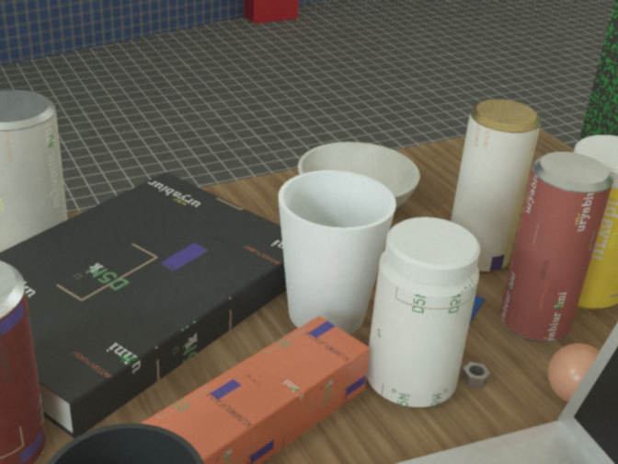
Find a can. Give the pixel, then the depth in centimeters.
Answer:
(16, 166), 62.7 centimeters

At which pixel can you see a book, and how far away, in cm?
(139, 292), 60.4 cm

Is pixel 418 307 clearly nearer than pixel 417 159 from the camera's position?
Yes

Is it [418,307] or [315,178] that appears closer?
[418,307]

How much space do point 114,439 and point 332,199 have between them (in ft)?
0.961

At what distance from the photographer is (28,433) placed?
1.594 ft

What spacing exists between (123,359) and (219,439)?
0.325 feet

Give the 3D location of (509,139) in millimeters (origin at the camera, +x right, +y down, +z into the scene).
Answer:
(148, -68, 634)

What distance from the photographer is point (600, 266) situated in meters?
0.642

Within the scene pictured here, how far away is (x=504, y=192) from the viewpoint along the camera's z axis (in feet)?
2.160

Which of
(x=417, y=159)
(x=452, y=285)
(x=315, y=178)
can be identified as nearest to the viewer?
(x=452, y=285)

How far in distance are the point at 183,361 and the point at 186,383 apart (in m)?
0.021

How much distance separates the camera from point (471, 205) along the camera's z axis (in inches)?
26.47

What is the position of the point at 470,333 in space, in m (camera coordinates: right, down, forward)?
(0.120, 0.075, 0.636)

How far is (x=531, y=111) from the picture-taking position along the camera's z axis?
0.653 metres

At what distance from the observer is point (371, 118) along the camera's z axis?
2.816m

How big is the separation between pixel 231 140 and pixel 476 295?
78.93 inches

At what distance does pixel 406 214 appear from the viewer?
77.6cm

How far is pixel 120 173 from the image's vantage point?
2.404 metres
